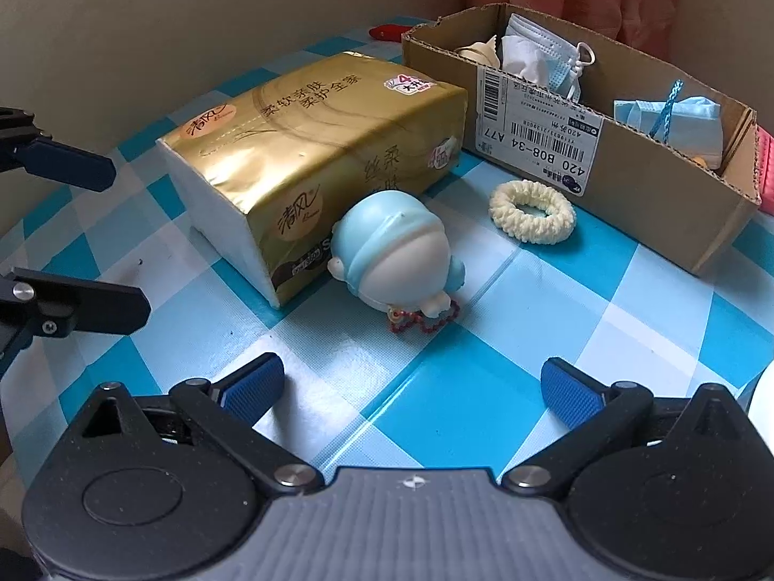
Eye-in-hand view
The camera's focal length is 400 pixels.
Scanning this photo from bottom to top, which do you reach first, the blue face mask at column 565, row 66 or the cream scrunchie?
=> the cream scrunchie
Suppose the cream scrunchie gets bumped rightward in the photo. Does that move it toward the centre?
=> no
If you crop this photo from the top edge downward, is the cream scrunchie the last of the two to be cut away, compared with the blue face mask?
=> yes
